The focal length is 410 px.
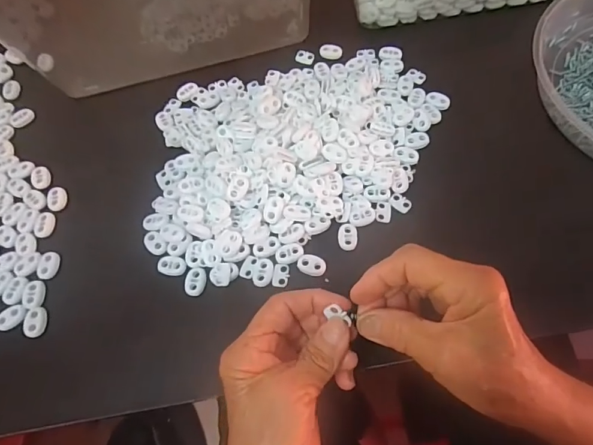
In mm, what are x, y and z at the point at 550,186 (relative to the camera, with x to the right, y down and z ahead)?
(261, -37, 404)

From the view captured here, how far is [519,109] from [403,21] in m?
0.155

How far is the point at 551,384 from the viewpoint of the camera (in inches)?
8.08

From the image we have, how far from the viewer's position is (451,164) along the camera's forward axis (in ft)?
1.551

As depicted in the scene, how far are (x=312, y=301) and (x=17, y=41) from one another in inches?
16.38

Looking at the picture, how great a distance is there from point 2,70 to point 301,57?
0.314m

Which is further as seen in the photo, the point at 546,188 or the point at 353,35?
the point at 353,35

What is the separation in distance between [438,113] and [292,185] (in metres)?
0.151

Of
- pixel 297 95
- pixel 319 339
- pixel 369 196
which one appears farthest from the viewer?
pixel 297 95

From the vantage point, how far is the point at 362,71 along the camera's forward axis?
39.3 centimetres

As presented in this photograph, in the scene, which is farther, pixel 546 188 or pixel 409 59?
pixel 409 59

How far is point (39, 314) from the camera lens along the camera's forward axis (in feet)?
1.089

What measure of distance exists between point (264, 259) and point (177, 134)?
0.149 meters

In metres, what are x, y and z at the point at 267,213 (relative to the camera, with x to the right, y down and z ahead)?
(-0.023, -0.008, 0.332)

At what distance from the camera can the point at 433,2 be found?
0.397 meters

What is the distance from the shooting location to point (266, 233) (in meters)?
0.333

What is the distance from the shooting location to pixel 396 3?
0.402 metres

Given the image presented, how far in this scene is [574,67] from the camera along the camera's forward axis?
1.208 feet

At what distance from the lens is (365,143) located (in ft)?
1.158

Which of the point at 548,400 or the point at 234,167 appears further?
the point at 234,167

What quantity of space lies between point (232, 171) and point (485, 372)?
23.8cm

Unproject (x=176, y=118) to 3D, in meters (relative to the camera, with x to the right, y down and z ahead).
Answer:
(-0.112, -0.098, 0.397)

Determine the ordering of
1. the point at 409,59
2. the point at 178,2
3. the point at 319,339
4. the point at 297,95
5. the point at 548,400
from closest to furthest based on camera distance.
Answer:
the point at 548,400, the point at 319,339, the point at 297,95, the point at 178,2, the point at 409,59
